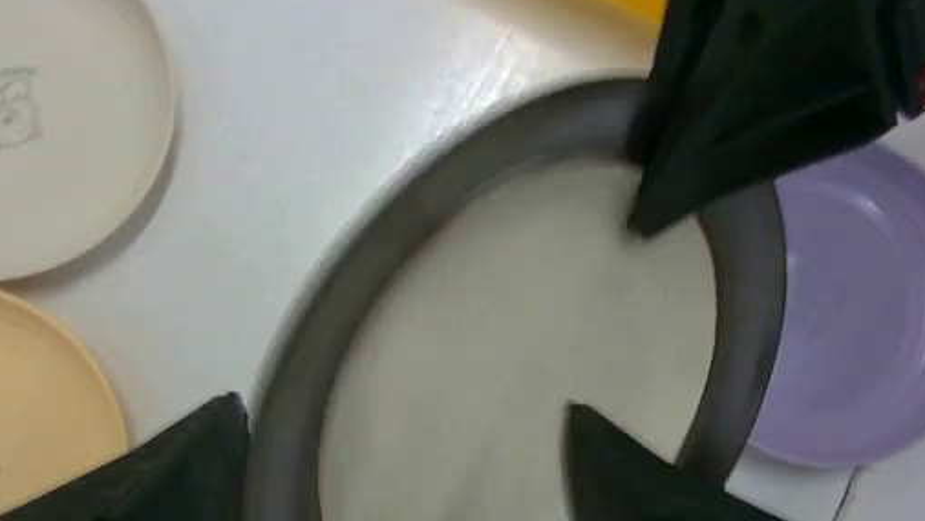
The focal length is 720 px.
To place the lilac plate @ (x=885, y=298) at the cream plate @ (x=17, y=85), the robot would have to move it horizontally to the left in the image.
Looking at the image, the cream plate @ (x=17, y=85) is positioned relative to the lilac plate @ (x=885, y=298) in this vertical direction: up.
